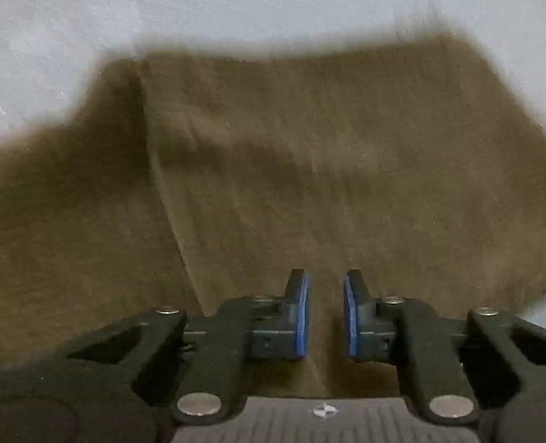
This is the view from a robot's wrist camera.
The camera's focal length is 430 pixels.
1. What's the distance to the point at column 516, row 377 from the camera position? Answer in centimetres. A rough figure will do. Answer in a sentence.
Measured from the camera, the point at column 516, row 377 is 7 cm away.
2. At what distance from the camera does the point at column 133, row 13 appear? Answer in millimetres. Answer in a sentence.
The point at column 133, row 13 appears at a camera distance of 319 mm.
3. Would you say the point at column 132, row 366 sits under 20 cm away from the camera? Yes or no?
yes
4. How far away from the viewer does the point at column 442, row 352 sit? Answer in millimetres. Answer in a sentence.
In camera coordinates, the point at column 442, row 352 has a depth of 80 mm.
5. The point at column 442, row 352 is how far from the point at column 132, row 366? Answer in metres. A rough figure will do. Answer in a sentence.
The segment joining the point at column 132, row 366 and the point at column 442, row 352 has a length of 0.06 m.
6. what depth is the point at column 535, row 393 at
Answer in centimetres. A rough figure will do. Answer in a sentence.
The camera sees the point at column 535, row 393 at a depth of 6 cm.
